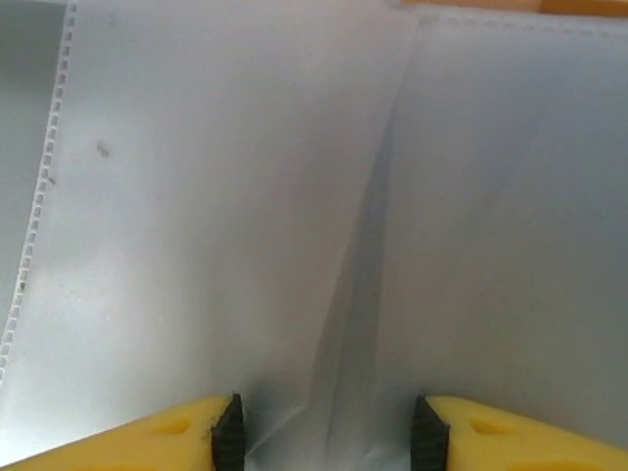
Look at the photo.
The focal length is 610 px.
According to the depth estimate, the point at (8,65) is 9.6 centimetres from the camera.
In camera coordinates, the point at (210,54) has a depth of 8.7 centimetres.
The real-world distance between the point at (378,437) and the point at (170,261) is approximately 4.3 centimetres.
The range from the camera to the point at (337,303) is 9.3 centimetres.
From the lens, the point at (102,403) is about 10.6 centimetres away.
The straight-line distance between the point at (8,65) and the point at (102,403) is 5.8 centimetres.
